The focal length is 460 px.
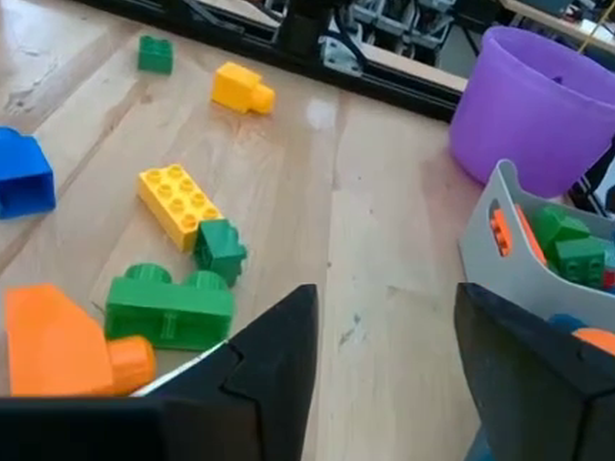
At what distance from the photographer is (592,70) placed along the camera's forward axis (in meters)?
0.491

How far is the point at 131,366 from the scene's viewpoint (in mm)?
224

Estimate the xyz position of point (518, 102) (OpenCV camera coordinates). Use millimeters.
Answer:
(196, -119, 413)

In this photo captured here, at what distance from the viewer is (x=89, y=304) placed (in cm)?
26.8

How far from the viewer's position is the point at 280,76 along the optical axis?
1.776 feet

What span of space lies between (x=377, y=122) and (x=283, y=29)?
0.153 metres

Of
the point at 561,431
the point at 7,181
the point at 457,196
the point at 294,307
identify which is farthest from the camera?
the point at 457,196

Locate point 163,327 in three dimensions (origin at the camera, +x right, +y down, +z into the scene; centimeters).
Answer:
(-7.6, 5.1, 25.0)

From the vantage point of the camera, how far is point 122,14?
53.0 cm

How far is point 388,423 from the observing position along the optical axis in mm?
265

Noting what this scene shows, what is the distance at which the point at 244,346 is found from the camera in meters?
0.074

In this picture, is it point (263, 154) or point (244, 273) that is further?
point (263, 154)

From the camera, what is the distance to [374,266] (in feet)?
1.166

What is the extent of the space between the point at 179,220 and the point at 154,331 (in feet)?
0.267

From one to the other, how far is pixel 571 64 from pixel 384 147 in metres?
0.243

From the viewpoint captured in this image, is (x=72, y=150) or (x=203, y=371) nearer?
(x=203, y=371)

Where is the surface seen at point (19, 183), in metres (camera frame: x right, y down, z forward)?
(-0.171, -0.028, 0.286)

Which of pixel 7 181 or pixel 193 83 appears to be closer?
pixel 7 181

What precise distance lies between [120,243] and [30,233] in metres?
0.051

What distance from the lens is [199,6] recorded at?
21.03 inches

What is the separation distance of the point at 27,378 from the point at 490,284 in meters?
0.282

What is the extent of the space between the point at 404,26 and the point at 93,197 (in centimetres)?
193.0

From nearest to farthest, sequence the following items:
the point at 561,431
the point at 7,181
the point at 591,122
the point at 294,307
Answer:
the point at 561,431 → the point at 294,307 → the point at 7,181 → the point at 591,122
